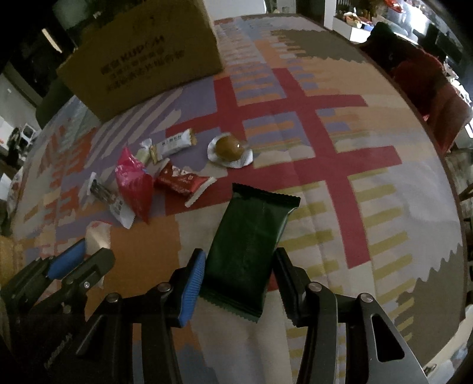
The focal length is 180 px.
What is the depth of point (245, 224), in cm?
12.2
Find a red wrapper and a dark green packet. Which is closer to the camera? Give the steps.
Red wrapper: at (186, 183), depth: about 15.1 cm
Dark green packet: at (239, 263), depth: about 11.2 cm
Depths: 11.2 < 15.1
Closer: dark green packet
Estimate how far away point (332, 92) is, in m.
0.183
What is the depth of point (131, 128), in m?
0.216
